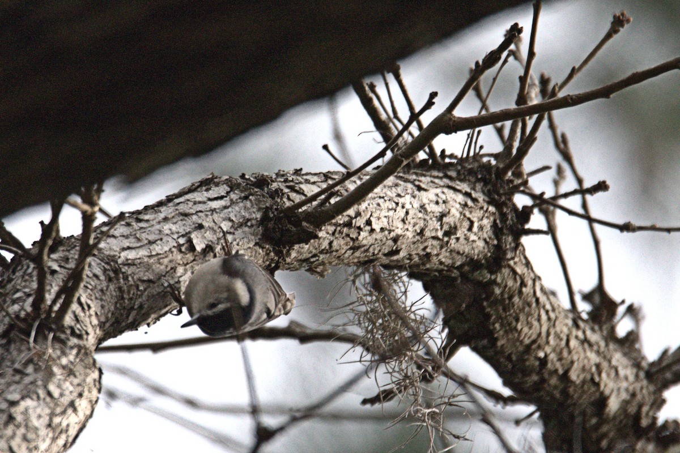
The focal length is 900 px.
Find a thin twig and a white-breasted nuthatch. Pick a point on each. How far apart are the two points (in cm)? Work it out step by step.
Thin twig: pixel (251, 334), depth ≈ 90.6 cm
White-breasted nuthatch: pixel (233, 296), depth ≈ 64.0 cm
Gap in the image plane ≈ 6.1 cm
Depth gap = 90.6 - 64.0 = 26.6 cm
Straight-line distance = √(gap in the image plane² + depth gap²) = √(6.1² + 26.6²) = 27.3 cm
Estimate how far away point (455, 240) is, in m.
0.765
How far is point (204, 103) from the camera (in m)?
0.383
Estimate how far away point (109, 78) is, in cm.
37.2
